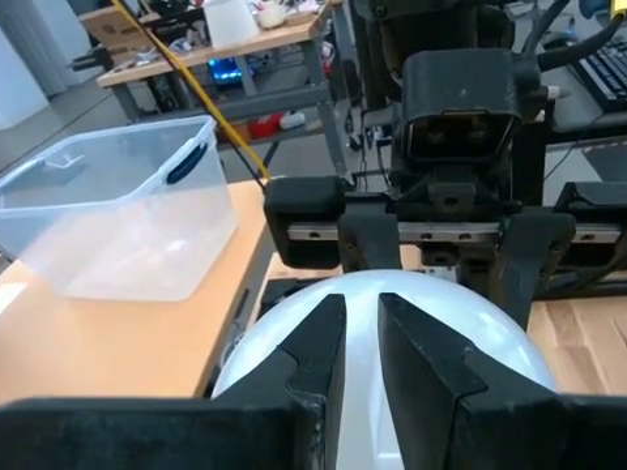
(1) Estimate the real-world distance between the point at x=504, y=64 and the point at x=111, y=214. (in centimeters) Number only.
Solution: 66.4
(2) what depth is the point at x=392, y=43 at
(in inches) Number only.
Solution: 9.6
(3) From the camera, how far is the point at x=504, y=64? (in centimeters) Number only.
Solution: 20.3
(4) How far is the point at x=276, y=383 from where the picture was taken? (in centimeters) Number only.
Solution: 6.1
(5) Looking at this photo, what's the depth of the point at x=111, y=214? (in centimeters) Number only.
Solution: 71.0
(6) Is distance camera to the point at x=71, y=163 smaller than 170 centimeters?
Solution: yes
